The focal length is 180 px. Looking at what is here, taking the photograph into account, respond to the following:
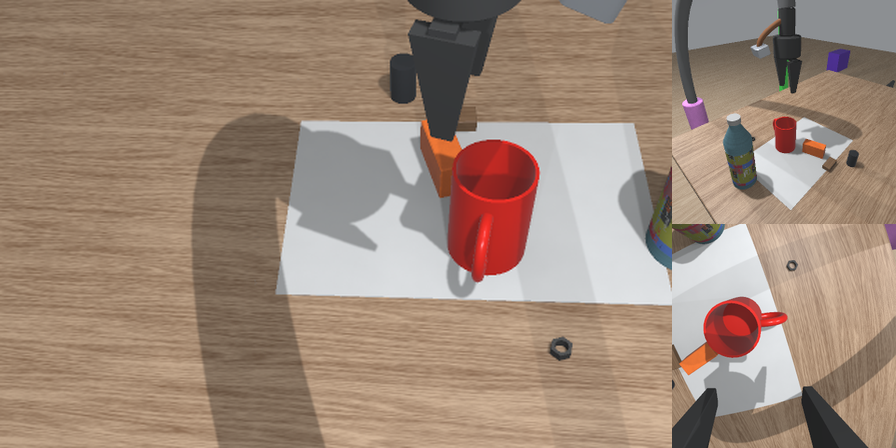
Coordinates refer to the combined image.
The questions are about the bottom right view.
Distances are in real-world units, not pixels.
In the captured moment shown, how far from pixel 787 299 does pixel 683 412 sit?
335mm

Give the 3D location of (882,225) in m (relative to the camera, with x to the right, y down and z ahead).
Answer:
(0.207, -0.217, 0.281)

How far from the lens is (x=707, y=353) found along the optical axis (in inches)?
10.61

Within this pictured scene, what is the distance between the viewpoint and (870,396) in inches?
14.82

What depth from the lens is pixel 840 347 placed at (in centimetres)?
33.4

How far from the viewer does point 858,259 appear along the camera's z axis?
0.969 ft

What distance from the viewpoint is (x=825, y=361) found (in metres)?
0.338

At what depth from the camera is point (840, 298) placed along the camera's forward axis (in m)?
0.310

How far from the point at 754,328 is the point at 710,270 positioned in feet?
0.414

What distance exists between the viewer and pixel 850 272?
30.0 centimetres

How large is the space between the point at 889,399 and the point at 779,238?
43.4 centimetres

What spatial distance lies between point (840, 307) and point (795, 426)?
0.884 feet

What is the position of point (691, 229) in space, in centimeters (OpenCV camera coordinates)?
(-11.3, -13.8, 18.2)

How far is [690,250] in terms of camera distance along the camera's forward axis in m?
0.259
